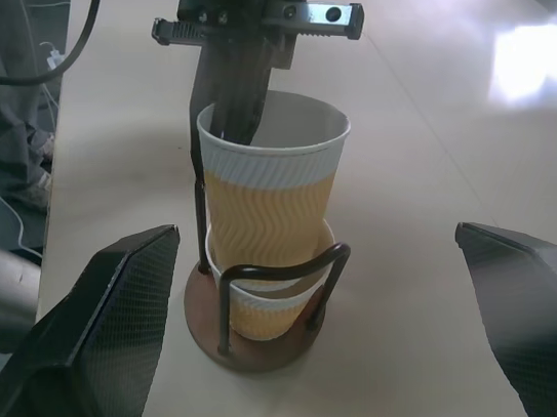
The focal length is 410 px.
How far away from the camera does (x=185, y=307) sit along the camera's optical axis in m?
0.295

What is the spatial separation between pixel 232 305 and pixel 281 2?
163mm

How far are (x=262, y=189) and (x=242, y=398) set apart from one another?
6.50 inches

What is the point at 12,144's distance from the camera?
0.971 m

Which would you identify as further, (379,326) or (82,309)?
(379,326)

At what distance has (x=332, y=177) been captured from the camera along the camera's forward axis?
0.192 meters

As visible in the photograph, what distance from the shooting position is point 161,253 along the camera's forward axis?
0.090 m

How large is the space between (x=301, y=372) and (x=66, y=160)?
0.278 metres

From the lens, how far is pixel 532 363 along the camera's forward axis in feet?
0.238

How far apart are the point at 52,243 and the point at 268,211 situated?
0.222 meters

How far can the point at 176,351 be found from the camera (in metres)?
0.281

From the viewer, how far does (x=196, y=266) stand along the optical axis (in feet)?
1.031

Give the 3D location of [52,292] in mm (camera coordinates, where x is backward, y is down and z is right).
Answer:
(-296, 62, -166)

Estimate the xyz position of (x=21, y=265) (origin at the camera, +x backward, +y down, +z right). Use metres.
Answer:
(-0.463, 0.066, -0.296)

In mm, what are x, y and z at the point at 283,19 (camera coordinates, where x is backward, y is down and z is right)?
(-166, -79, 2)

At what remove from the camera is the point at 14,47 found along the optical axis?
0.865m

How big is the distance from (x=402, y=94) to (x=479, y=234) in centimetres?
45.6

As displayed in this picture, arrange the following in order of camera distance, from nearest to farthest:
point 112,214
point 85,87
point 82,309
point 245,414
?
point 82,309, point 245,414, point 112,214, point 85,87

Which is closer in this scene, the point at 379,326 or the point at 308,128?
the point at 308,128

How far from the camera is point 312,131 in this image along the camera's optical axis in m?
0.207

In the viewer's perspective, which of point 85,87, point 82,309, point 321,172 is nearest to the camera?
point 82,309

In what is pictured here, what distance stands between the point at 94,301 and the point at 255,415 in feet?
0.766

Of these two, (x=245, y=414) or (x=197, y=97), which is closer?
(x=197, y=97)
